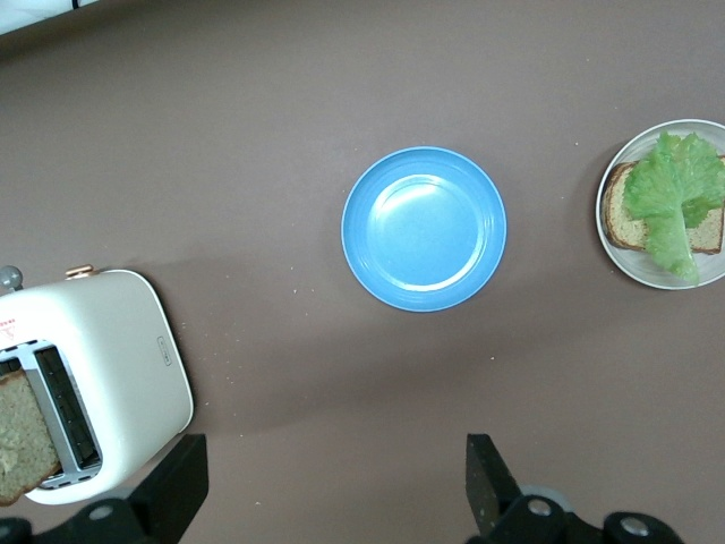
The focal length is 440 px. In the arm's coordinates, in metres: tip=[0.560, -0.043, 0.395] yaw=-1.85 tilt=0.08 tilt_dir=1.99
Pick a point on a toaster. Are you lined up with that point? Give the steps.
Toaster: pixel (88, 337)
Where the gripper would land: (378, 282)
Gap right in the picture ≈ -0.283 m
Gap up in the picture ≈ -0.031 m
Picture right, in the arm's axes = (cos(yaw), sin(yaw)) = (cos(-1.85), sin(-1.85)) = (-0.276, -0.961)
Picture up, in the arm's axes = (-sin(yaw), cos(yaw)) = (0.961, -0.276)
Move = gap right × picture right + gap up × picture up = -0.283 × (-0.276, -0.961) + (-0.031) × (0.961, -0.276) = (0.048, 0.281) m
New position = tip + move = (0.560, -0.043) + (0.048, 0.281) = (0.608, 0.238) m
Distance to move = √(0.048² + 0.281²) = 0.285 m
Lined up (within 0.02 m)? 0.285 ≥ 0.02, so no
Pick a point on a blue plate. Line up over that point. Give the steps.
Blue plate: pixel (424, 218)
Where the gripper would land: (378, 282)
Gap right in the picture ≈ 0.057 m
Gap up in the picture ≈ 0.079 m
Picture right, in the arm's axes = (cos(yaw), sin(yaw)) = (cos(-1.85), sin(-1.85)) = (-0.276, -0.961)
Picture up, in the arm's axes = (-sin(yaw), cos(yaw)) = (0.961, -0.276)
Move = gap right × picture right + gap up × picture up = 0.057 × (-0.276, -0.961) + 0.079 × (0.961, -0.276) = (0.060, -0.077) m
New position = tip + move = (0.560, -0.043) + (0.060, -0.077) = (0.620, -0.120) m
Distance to move = √(0.060² + (-0.077)²) = 0.098 m
Lined up to begin with (within 0.02 m)? 0.098 ≥ 0.02, so no
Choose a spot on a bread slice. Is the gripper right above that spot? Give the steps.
Bread slice: pixel (28, 456)
Where the gripper would land: (378, 282)
Gap right in the picture ≈ -0.328 m
Gap up in the picture ≈ -0.138 m
Picture right, in the arm's axes = (cos(yaw), sin(yaw)) = (cos(-1.85), sin(-1.85)) = (-0.276, -0.961)
Picture up, in the arm's axes = (-sin(yaw), cos(yaw)) = (0.961, -0.276)
Move = gap right × picture right + gap up × picture up = -0.328 × (-0.276, -0.961) + (-0.138) × (0.961, -0.276) = (-0.042, 0.353) m
New position = tip + move = (0.560, -0.043) + (-0.042, 0.353) = (0.518, 0.310) m
Distance to move = √((-0.042)² + 0.353²) = 0.355 m
Lined up (within 0.02 m)? 0.355 ≥ 0.02, so no
